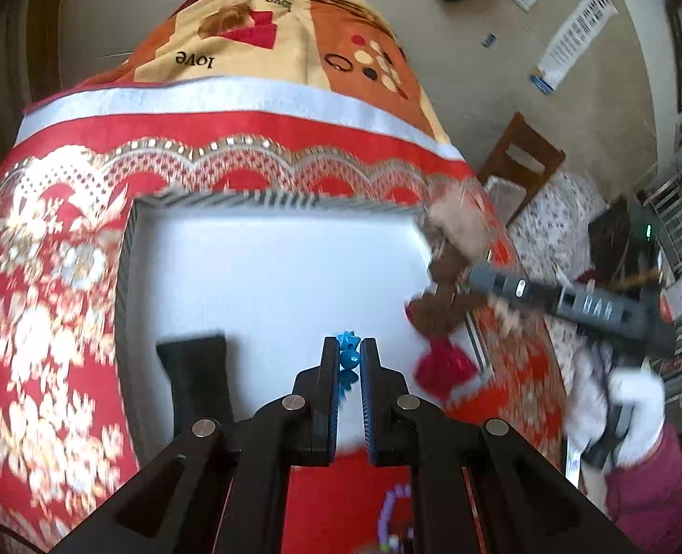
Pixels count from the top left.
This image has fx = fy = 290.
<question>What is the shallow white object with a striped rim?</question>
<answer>A tray or open box</answer>
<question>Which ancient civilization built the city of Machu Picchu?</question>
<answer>The Inca civilization built Machu Picchu.</answer>
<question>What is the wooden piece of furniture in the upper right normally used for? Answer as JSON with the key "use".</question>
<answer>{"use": "sitting on"}</answer>
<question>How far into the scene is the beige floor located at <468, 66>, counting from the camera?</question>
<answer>60.3 cm</answer>
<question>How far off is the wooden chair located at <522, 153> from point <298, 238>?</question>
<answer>97.6 cm</answer>
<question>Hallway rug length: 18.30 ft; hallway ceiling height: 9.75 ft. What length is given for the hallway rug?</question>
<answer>18.30 ft</answer>
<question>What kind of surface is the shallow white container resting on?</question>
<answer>A red floral-patterned cloth</answer>
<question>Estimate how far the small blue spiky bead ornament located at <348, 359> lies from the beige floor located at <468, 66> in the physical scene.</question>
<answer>87.0 cm</answer>
